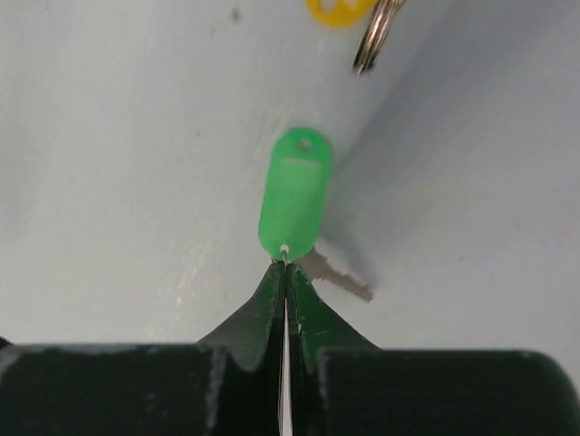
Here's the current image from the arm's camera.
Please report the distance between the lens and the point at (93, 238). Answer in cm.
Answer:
20.8 centimetres
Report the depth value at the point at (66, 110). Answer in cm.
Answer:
17.7 centimetres
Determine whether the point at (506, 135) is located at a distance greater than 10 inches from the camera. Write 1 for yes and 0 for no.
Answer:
0
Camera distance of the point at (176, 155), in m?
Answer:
0.177 metres
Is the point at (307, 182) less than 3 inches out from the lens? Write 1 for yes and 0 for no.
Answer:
0
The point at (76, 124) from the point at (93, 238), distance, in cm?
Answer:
5.9 centimetres
